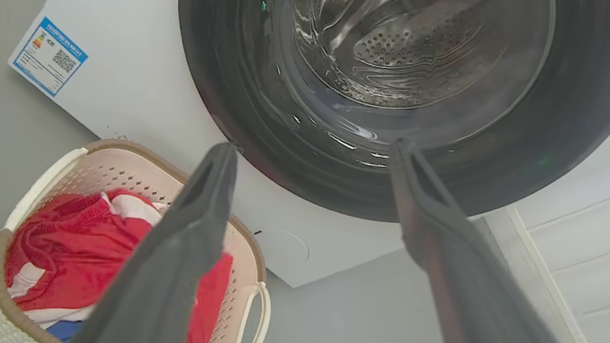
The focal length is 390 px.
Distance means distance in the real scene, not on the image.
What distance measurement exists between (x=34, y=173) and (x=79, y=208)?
3.61 inches

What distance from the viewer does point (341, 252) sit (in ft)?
2.249

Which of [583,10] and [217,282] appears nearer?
[583,10]

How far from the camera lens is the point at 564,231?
1.523m

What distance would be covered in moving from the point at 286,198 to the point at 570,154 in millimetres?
391

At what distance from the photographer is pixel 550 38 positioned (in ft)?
1.225

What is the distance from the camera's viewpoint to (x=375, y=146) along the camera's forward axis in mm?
512

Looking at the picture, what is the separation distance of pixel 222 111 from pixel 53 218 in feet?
0.793

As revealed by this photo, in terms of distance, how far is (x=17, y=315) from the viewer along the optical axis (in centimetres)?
33.9

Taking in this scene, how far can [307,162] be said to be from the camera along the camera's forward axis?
507mm

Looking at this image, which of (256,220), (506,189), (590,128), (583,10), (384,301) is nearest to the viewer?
(583,10)

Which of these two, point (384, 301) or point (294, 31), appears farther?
point (384, 301)

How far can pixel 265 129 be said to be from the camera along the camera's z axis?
488mm

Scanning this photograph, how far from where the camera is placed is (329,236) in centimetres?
66.5

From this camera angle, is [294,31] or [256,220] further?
[256,220]

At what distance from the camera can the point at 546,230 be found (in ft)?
5.293

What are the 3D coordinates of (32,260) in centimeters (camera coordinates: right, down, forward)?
(-30.0, 9.7, 44.8)

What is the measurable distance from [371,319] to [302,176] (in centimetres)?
60.3

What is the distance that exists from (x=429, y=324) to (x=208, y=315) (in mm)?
847

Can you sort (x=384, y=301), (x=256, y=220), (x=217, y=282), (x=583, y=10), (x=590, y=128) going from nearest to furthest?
(x=583, y=10) → (x=590, y=128) → (x=217, y=282) → (x=256, y=220) → (x=384, y=301)

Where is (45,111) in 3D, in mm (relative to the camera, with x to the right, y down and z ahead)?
(-392, -90, 591)

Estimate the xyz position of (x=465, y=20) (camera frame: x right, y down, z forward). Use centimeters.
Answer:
(18.4, -17.3, 41.5)

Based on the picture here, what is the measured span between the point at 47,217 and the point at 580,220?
171.9 centimetres
